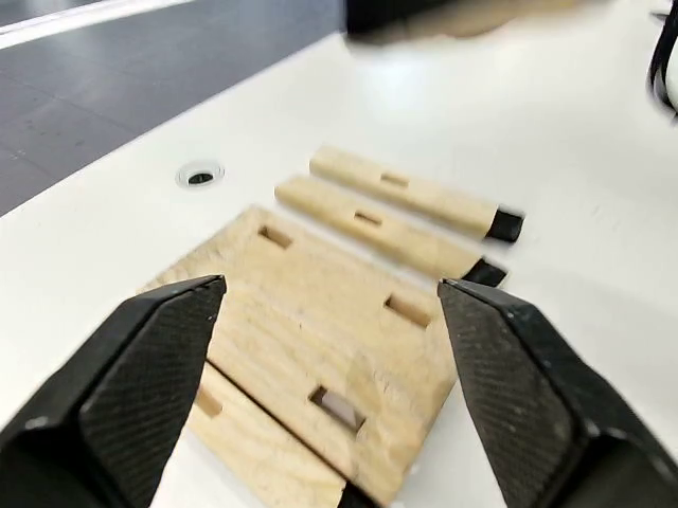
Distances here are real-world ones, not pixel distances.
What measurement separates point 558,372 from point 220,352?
0.655ft

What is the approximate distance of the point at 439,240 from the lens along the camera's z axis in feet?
0.912

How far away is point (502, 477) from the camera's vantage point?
6.6cm

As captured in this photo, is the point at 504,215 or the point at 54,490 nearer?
the point at 54,490

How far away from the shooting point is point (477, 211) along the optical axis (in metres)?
0.297

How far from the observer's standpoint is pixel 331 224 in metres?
0.321

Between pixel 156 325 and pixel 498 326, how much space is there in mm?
71

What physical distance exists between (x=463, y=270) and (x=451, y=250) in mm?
24

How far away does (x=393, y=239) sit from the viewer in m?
0.281

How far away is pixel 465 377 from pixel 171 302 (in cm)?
7.3

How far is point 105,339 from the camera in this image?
0.060m

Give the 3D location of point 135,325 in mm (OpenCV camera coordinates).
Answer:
(-39, 11, 63)

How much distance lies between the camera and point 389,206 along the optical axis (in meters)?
0.339

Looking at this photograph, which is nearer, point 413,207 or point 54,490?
point 54,490

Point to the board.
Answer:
(319, 329)

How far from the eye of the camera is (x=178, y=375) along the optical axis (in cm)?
7.6

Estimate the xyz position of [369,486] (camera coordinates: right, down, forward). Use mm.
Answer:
(15, 101, 150)

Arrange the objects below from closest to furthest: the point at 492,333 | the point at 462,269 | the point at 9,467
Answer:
the point at 9,467 → the point at 492,333 → the point at 462,269
